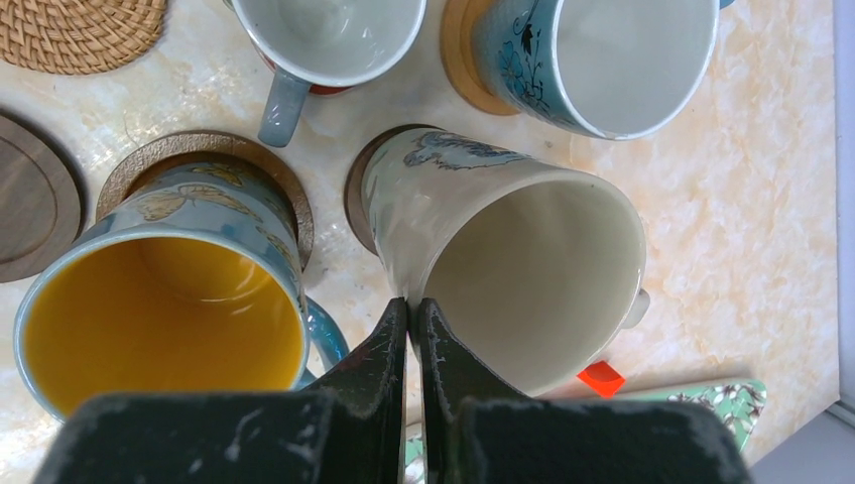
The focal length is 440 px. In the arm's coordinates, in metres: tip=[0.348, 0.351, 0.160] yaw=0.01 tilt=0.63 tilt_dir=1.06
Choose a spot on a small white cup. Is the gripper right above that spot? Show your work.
Small white cup: at (334, 57)
Where the gripper would land: (382, 260)
Error right in the image ≈ -0.012 m
Error up in the image ≈ 0.082 m
Image right, in the arm's axes = (cos(yaw), sin(yaw)) = (cos(0.01), sin(0.01)) = (1.000, 0.010)
Image up, in the arm's axes = (-sin(yaw), cos(yaw)) = (-0.010, 1.000)
Move = error right × image right + error up × image up = -0.012 × (1.000, 0.010) + 0.082 × (-0.010, 1.000) = (-0.013, 0.082) m
Target = tip + move = (0.348, 0.351) + (-0.013, 0.082) = (0.335, 0.433) m
Distance to move = √((-0.013)² + 0.082²) = 0.083 m
Lined up (within 0.02 m)? 0.083 ≥ 0.02, so no
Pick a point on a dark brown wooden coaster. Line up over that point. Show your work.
Dark brown wooden coaster: at (39, 194)
Where the gripper would land: (382, 260)
Error right in the image ≈ -0.149 m
Error up in the image ≈ 0.020 m
Image right, in the arm's axes = (cos(yaw), sin(yaw)) = (cos(0.01), sin(0.01)) = (1.000, 0.010)
Image up, in the arm's axes = (-sin(yaw), cos(yaw)) = (-0.010, 1.000)
Move = error right × image right + error up × image up = -0.149 × (1.000, 0.010) + 0.020 × (-0.010, 1.000) = (-0.149, 0.019) m
Target = tip + move = (0.348, 0.351) + (-0.149, 0.019) = (0.199, 0.370) m
Distance to move = √((-0.149)² + 0.019²) = 0.150 m
Lined up already (within 0.02 m)? 0.150 ≥ 0.02, so no
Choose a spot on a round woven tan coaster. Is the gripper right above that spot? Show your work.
Round woven tan coaster: at (64, 35)
Where the gripper would land: (382, 260)
Error right in the image ≈ -0.122 m
Error up in the image ≈ 0.092 m
Image right, in the arm's axes = (cos(yaw), sin(yaw)) = (cos(0.01), sin(0.01)) = (1.000, 0.010)
Image up, in the arm's axes = (-sin(yaw), cos(yaw)) = (-0.010, 1.000)
Move = error right × image right + error up × image up = -0.122 × (1.000, 0.010) + 0.092 × (-0.010, 1.000) = (-0.123, 0.091) m
Target = tip + move = (0.348, 0.351) + (-0.123, 0.091) = (0.225, 0.442) m
Distance to move = √((-0.123)² + 0.091²) = 0.153 m
Lined up (within 0.02 m)? 0.153 ≥ 0.02, so no
